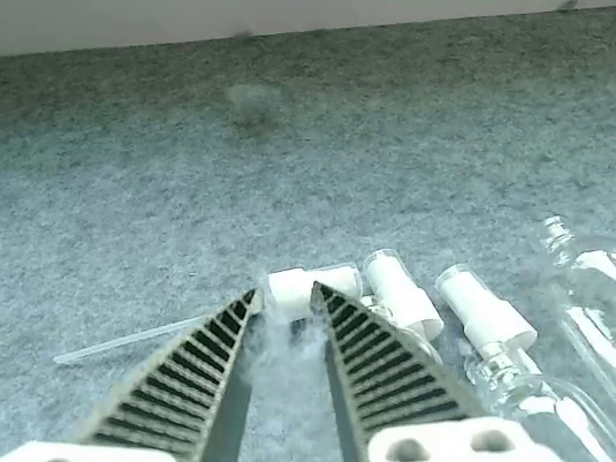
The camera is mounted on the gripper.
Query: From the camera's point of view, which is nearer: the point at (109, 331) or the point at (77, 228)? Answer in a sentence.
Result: I'd say the point at (109, 331).
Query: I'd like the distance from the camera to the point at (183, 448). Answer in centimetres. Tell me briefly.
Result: Looks like 8.1 centimetres.
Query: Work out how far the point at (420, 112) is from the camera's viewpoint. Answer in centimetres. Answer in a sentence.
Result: It's 34.5 centimetres away.
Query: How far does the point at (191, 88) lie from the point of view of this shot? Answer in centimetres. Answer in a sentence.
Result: I'd say 38.4 centimetres.
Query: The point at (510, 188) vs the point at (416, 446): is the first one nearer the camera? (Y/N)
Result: N
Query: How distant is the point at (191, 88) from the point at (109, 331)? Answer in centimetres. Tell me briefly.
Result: Around 20.9 centimetres, point to point.
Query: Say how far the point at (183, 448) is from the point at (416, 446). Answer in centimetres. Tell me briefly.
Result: ~3.5 centimetres
